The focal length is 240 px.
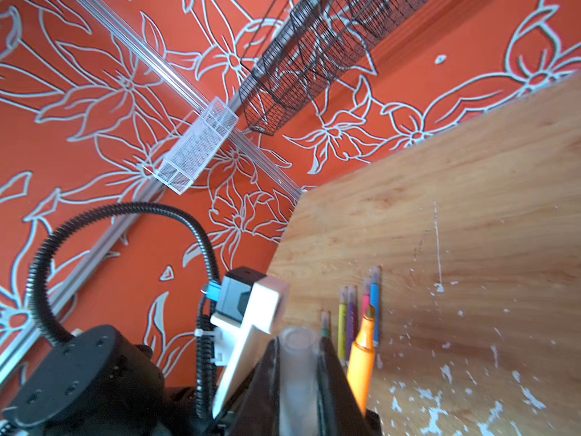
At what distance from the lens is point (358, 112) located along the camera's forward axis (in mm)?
642

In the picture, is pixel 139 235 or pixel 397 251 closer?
pixel 397 251

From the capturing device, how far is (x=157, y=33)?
2.320ft

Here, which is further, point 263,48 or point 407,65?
point 263,48

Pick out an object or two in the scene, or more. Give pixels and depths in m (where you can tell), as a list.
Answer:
- clear cap [297,373]
- blue marker [376,305]
- green marker [324,326]: 0.497 m
- purple marker [352,320]: 0.446 m

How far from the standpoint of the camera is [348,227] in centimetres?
62.2

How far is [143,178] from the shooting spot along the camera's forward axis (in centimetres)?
71.1

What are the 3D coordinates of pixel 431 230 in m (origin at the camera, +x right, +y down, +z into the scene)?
(0.256, 0.020, 0.431)

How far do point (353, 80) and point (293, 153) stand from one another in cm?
33.1

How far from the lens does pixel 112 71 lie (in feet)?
2.339

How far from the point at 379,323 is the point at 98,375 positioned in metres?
0.377

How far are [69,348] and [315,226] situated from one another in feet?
2.064

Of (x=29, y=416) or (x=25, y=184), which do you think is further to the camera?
(x=25, y=184)

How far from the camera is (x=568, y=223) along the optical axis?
28.9 centimetres

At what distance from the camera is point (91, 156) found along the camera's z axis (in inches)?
25.61

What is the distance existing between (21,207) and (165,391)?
625mm

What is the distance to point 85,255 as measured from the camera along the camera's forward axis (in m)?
0.596

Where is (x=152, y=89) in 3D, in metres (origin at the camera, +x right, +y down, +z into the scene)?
(-0.430, -0.376, 0.769)
